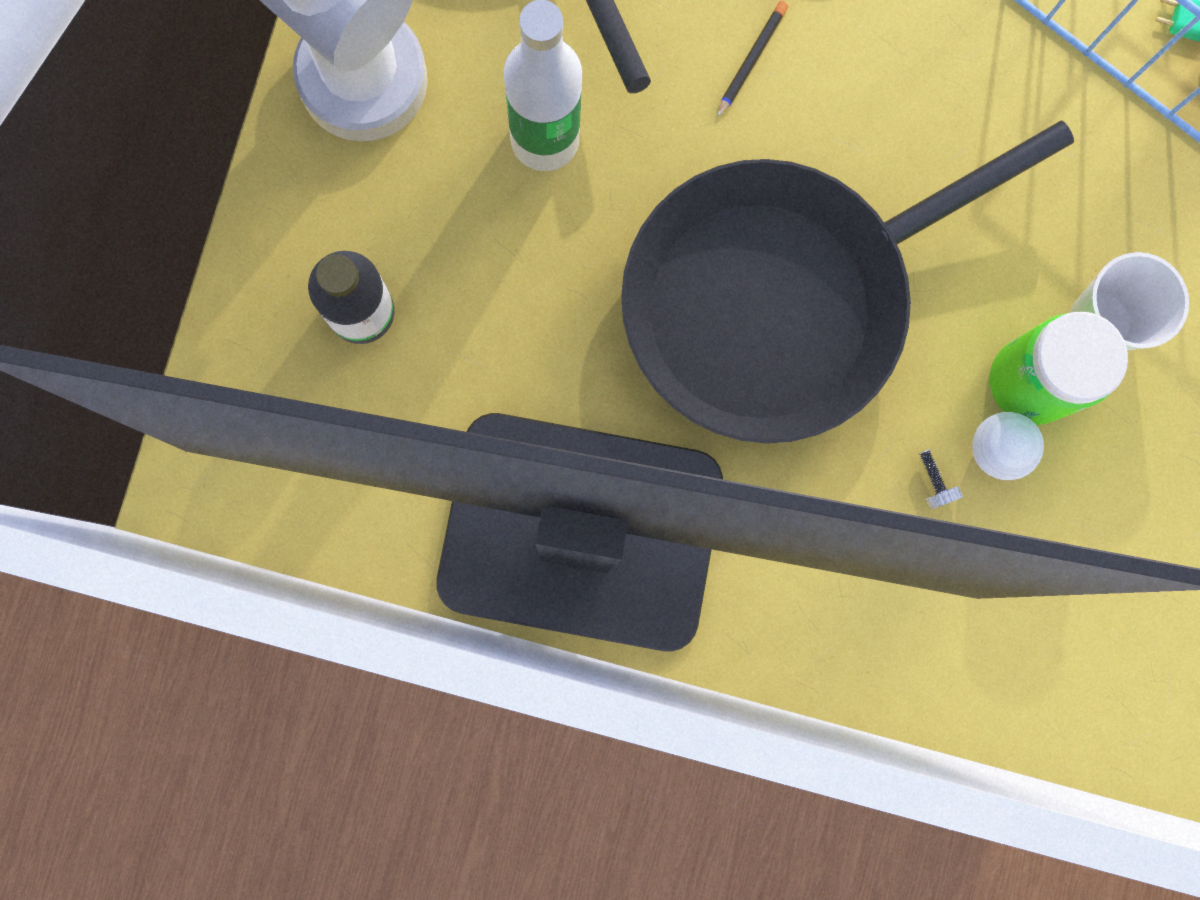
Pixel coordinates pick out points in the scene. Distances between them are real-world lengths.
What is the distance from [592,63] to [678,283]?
211mm

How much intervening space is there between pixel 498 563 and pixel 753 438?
0.766 ft

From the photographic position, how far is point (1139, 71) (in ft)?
3.772

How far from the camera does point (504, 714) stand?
6.062ft

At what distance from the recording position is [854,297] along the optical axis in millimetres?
1146

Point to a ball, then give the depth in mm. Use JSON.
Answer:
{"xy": [1008, 446], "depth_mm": 1082}

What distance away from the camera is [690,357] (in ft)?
3.726

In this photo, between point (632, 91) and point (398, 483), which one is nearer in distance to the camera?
point (398, 483)

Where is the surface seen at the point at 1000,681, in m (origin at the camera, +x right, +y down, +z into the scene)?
(0.334, 0.193, 1.114)

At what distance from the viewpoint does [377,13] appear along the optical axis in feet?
3.187

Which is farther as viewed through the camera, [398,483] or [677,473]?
[398,483]

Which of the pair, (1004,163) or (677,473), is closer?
(677,473)

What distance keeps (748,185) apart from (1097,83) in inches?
13.08

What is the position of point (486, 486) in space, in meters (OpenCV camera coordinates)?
(-0.068, 0.022, 0.801)

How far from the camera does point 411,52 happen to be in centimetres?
112.9

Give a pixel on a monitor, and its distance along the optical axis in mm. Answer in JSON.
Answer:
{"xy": [586, 509], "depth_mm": 833}

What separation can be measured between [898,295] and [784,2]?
0.284 meters

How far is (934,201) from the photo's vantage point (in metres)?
1.109

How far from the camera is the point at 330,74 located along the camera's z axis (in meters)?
1.076
